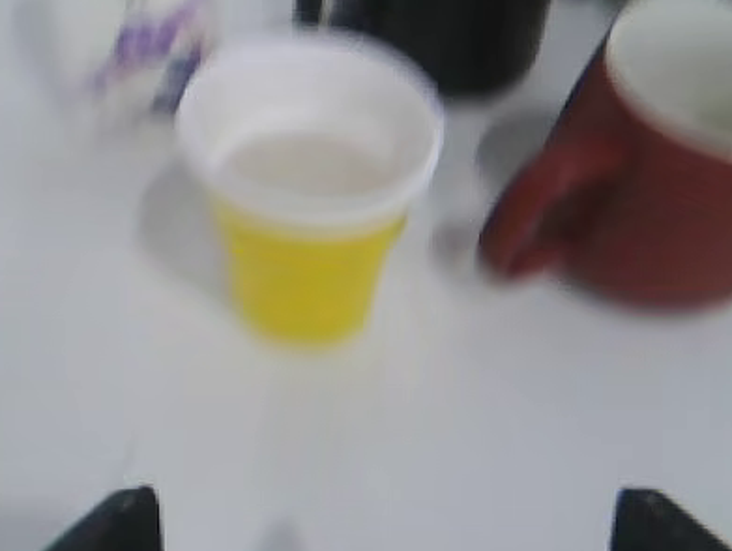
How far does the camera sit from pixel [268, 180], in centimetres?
It's about 26.3 cm away.
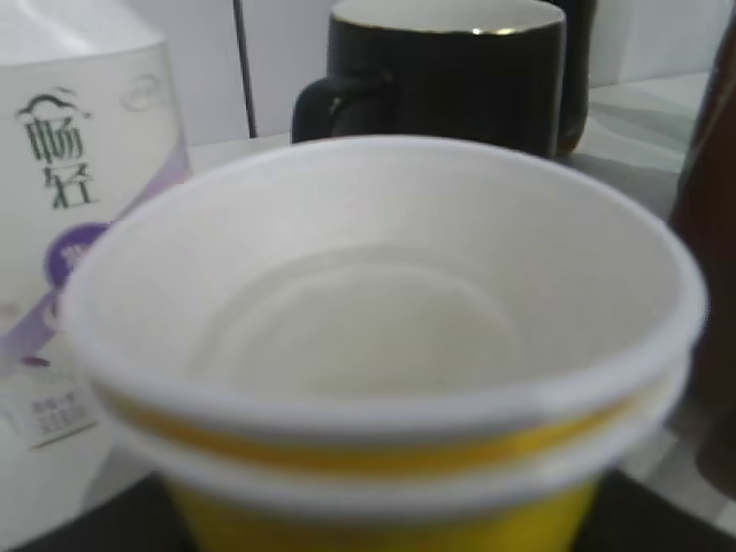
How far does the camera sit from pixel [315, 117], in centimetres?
It's about 16.4 cm away.
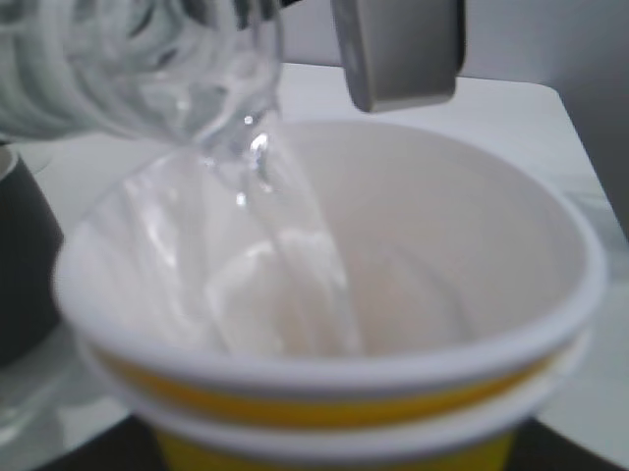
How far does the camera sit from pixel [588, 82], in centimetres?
It's about 54.0 cm away.
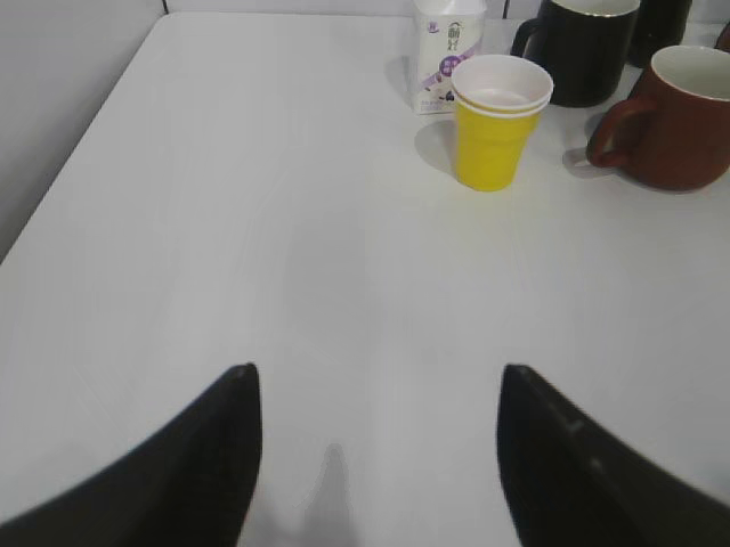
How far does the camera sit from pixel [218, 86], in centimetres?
It's about 55.1 cm away.
